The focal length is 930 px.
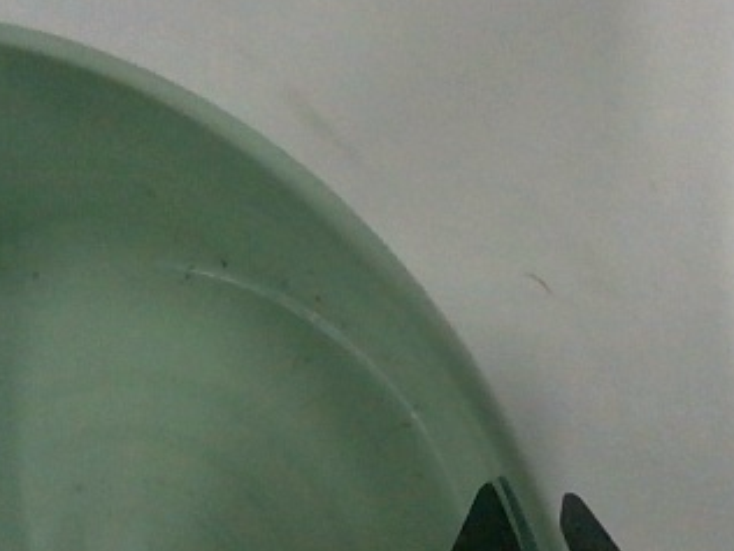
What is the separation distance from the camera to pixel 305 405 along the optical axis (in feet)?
0.372

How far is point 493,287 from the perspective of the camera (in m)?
0.130

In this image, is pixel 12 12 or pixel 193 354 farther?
pixel 12 12

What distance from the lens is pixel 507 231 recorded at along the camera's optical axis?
132 mm

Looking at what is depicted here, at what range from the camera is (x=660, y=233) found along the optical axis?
5.15 inches

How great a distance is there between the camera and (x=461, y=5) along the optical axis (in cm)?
14.0

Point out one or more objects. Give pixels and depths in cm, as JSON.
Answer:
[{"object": "bowl", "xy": [80, 477], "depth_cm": 11.7}]

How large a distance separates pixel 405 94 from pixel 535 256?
0.031 meters

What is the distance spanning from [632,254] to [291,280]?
0.164ft

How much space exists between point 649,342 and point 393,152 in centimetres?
4.6

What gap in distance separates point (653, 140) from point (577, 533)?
6.8 centimetres

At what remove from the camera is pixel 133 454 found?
0.379 ft

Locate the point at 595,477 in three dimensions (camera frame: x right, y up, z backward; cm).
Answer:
(3.1, -2.8, -12.4)

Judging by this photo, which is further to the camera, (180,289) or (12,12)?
(12,12)

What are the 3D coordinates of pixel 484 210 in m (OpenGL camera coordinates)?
(0.017, 0.009, -0.132)

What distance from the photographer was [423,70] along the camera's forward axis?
13.9 cm

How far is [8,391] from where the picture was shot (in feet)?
0.388

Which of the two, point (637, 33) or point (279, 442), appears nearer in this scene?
point (279, 442)
